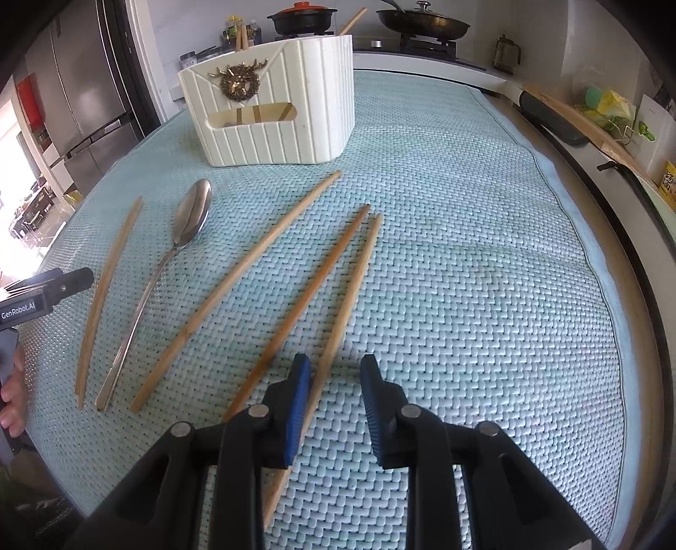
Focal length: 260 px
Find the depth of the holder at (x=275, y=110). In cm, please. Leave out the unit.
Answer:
18.5
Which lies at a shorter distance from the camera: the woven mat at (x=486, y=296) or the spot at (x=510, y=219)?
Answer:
woven mat at (x=486, y=296)
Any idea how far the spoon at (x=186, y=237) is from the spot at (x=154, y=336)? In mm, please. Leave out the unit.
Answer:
83
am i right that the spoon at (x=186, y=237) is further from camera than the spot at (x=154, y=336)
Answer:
Yes.
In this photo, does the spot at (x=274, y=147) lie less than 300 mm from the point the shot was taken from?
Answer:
Yes.
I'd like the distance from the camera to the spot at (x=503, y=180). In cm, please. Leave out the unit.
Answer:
21.5
